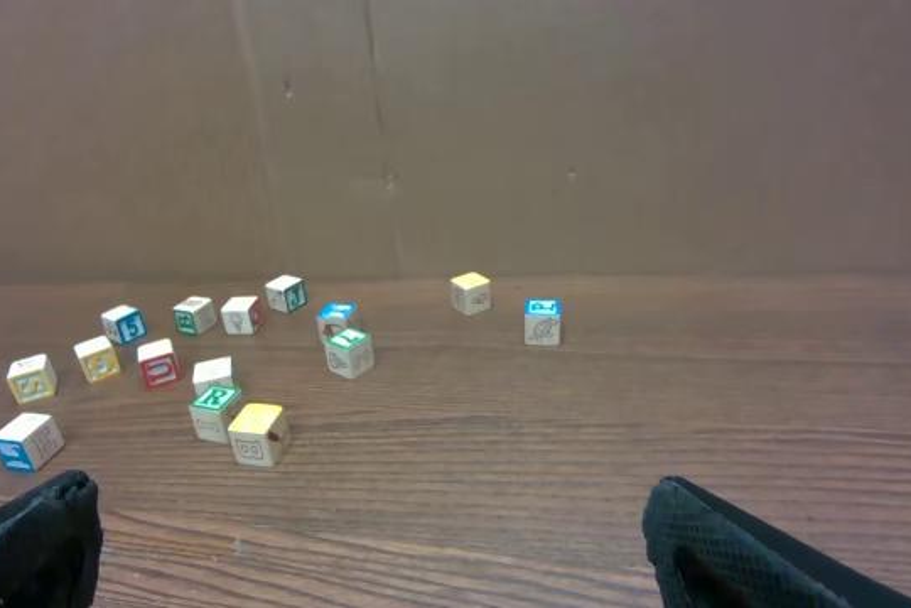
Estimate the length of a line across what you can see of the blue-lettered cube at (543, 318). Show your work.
Actual span: about 4.0 cm
Endpoints: (543, 299), (543, 345)
Span in pixels = 345 - 299 = 46 px
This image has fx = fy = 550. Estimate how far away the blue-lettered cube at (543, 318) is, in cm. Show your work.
Distance from the camera = focal length * actual span / span in pixels = 550 * 4.0 / 46 = 47.8 cm
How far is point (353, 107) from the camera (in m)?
0.58
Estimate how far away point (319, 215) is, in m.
0.65
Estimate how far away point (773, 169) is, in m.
0.51
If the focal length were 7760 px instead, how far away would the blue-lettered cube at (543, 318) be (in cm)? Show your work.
Distance from the camera = focal length * actual span / span in pixels = 7760 * 4.0 / 46 = 674.8 cm
